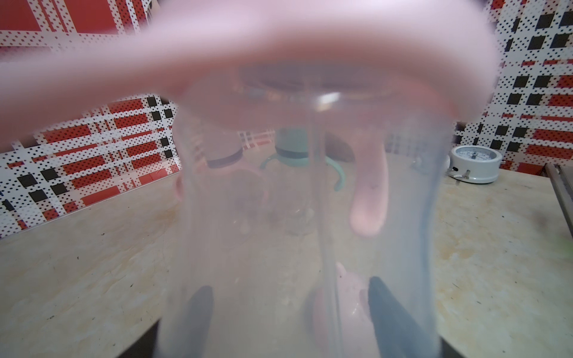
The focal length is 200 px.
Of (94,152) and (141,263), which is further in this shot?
(94,152)

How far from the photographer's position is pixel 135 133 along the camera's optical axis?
19.93 inches

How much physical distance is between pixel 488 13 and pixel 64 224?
0.94m

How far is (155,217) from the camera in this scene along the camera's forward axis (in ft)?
1.23

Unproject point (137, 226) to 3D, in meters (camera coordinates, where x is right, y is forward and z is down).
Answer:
(-0.271, 0.358, 0.082)

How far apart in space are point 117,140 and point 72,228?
21.1 centimetres

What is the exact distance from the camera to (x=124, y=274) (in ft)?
0.89

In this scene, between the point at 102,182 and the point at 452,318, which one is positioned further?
the point at 102,182

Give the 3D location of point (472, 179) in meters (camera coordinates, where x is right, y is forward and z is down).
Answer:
(0.355, 0.391, 0.005)

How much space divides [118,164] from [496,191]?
0.82 m

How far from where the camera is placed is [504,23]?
1.371 feet

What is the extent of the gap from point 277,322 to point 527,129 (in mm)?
671

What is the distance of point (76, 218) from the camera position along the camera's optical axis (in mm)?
387

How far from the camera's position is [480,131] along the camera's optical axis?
0.50m

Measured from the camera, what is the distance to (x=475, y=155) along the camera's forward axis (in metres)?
0.41

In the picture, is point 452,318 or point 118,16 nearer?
point 452,318

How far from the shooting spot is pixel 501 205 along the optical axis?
1.104ft
